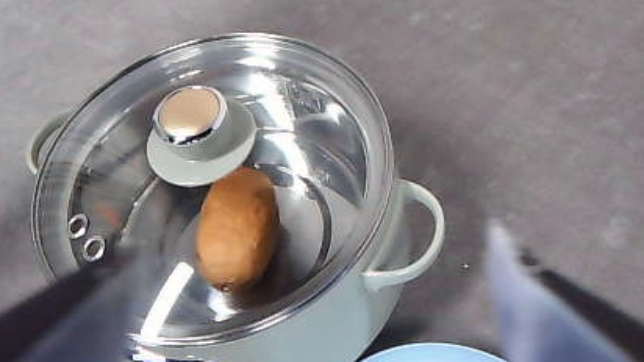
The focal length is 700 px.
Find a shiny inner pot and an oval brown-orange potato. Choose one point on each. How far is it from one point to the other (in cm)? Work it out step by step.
Shiny inner pot: at (107, 208), depth ≈ 52.4 cm
Oval brown-orange potato: at (238, 220), depth ≈ 47.2 cm
Offset in the image plane ≈ 10.3 cm
Depth offset = 52.4 − 47.2 = 5.2 cm
Total distance = √(offset in the image plane² + depth offset²) = √(10.3² + 5.2²) = 11.5 cm
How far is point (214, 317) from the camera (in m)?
0.497
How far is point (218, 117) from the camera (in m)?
0.421
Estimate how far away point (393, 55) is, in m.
0.685
